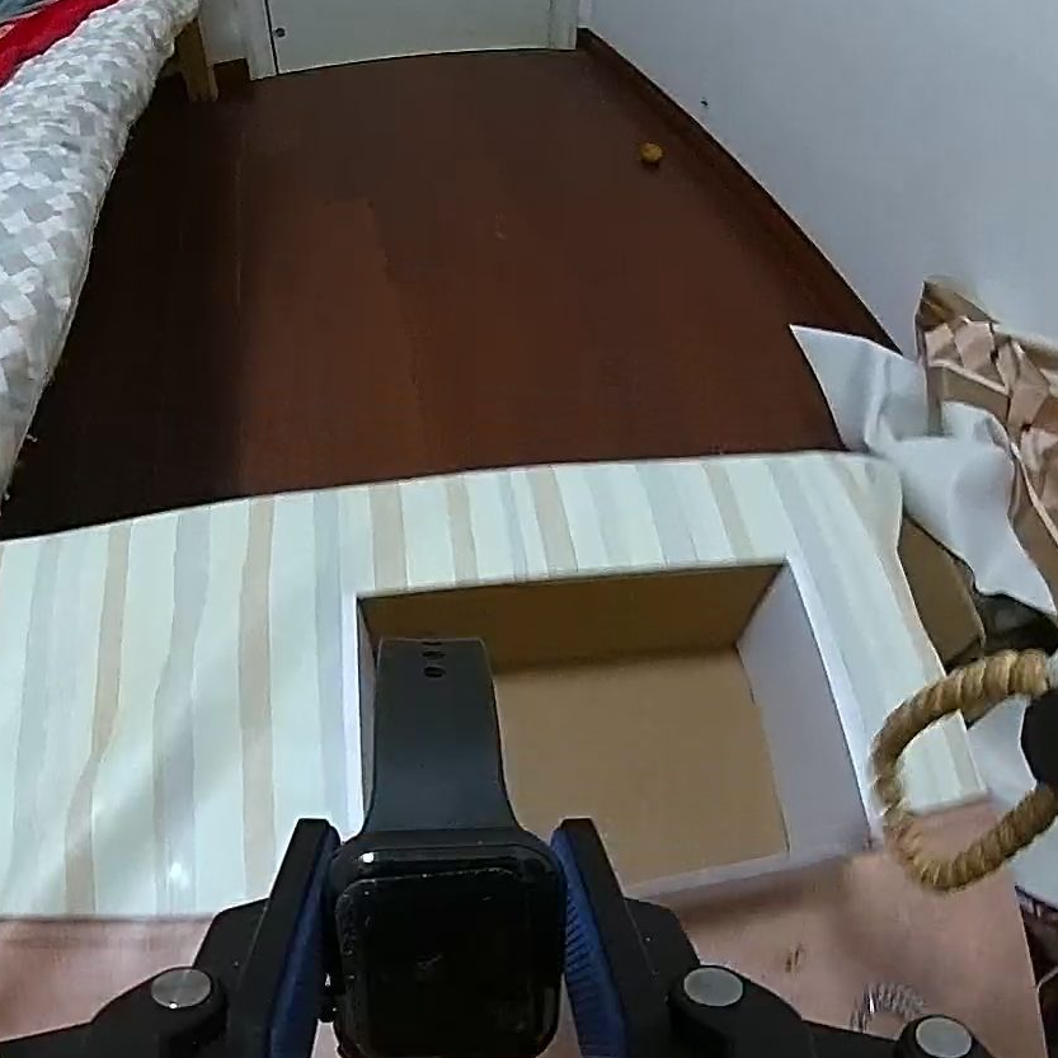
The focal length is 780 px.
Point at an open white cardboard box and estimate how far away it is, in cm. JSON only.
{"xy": [831, 703], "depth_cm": 26.3}
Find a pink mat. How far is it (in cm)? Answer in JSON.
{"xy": [81, 982], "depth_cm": 27.9}
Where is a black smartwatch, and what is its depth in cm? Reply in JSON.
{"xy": [443, 957], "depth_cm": 10.1}
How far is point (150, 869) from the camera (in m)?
0.305
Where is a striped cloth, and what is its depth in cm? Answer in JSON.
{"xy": [132, 690], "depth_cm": 34.8}
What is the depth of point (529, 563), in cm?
37.7
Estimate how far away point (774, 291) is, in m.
1.181
